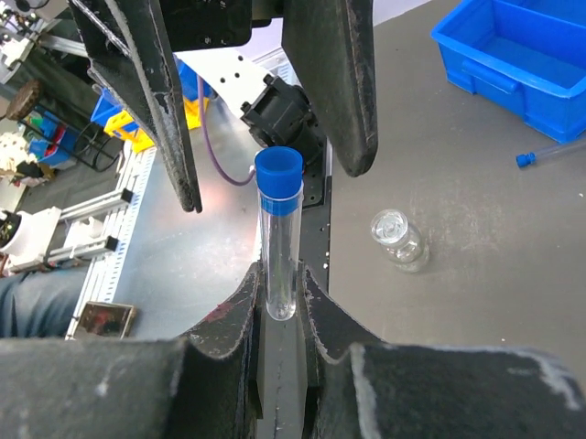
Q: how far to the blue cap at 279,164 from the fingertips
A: Distance from the claw tips to the blue cap at 279,164 is estimated at 6.8 cm.
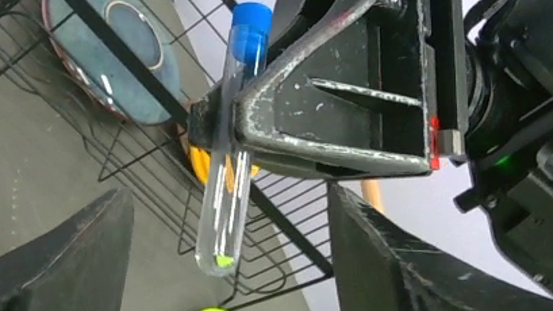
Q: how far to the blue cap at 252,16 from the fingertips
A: Distance from the claw tips to the blue cap at 252,16 is estimated at 5.7 cm.
